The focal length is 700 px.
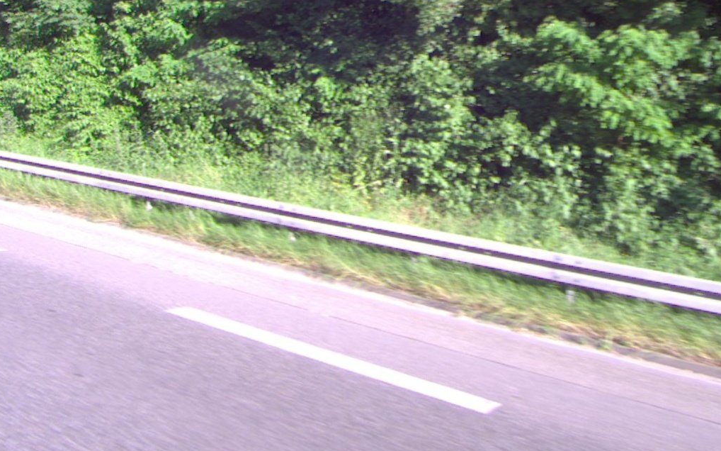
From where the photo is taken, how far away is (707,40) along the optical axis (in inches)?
424

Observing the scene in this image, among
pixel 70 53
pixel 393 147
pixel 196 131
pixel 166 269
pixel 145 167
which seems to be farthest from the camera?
pixel 70 53

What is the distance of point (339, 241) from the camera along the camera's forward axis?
970 cm

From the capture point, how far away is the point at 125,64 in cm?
1658

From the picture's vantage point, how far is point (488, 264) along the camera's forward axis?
27.3 feet

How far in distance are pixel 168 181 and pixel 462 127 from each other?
222 inches

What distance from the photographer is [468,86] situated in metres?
11.6

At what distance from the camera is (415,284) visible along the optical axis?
8528 mm

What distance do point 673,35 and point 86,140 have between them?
1250cm

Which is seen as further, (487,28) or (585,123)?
(487,28)

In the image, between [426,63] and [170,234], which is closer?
[170,234]

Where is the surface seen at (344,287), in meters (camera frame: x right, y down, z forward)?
(-0.20, 0.74, 8.95)

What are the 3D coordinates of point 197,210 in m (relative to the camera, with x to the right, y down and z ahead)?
(-2.53, -0.23, 10.90)

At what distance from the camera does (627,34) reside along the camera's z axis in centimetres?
982

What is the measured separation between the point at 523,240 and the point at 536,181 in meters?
2.11

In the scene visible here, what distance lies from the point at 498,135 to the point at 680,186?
278 centimetres

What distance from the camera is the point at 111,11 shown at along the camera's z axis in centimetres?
1907

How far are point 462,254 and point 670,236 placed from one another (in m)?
3.41

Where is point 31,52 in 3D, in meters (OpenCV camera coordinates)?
(-8.97, -4.53, 18.94)

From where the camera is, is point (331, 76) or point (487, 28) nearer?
point (487, 28)

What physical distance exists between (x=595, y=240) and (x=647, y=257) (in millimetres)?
864

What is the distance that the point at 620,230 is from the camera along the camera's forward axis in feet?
33.9

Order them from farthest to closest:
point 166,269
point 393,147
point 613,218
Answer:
point 393,147 > point 613,218 > point 166,269
